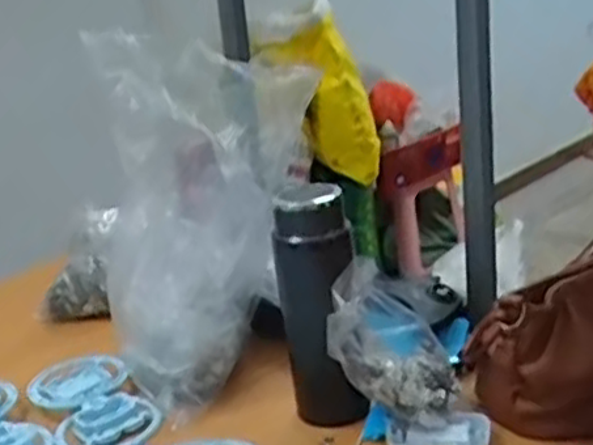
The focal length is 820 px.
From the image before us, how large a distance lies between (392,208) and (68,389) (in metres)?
1.502

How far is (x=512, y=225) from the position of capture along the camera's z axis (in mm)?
2413

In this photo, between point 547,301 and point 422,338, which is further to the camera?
point 422,338

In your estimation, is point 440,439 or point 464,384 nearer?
point 440,439

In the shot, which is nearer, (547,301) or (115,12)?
(547,301)

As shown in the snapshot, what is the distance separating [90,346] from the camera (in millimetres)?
1046

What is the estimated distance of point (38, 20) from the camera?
7.129ft

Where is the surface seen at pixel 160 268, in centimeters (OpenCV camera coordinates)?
(-13.7, 4.7, 82.0)

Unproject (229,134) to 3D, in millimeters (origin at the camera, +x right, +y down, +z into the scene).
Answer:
(-66, -87, 806)

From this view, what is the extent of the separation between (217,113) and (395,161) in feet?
4.952

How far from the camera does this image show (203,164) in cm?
81.0

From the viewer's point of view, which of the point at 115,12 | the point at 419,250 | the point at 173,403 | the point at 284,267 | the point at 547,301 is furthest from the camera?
the point at 419,250

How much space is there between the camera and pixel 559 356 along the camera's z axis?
0.673 m

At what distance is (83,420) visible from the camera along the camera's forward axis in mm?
784

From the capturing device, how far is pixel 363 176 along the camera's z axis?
207.9cm

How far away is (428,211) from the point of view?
7.418 ft

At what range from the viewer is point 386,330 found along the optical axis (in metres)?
0.738

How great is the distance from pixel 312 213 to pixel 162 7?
141.4 centimetres

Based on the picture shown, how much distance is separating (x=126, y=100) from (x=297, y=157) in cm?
126.1

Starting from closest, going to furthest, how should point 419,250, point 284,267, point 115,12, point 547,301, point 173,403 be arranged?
point 547,301
point 284,267
point 173,403
point 115,12
point 419,250

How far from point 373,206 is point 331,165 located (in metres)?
0.180

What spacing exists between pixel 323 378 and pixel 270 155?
0.801 ft

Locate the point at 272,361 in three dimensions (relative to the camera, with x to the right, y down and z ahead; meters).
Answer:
(-0.026, 0.153, 0.897)
